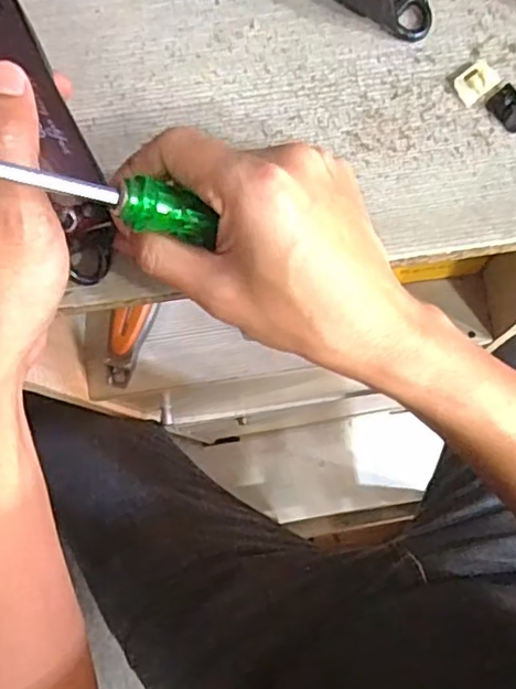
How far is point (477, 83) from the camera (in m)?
0.34
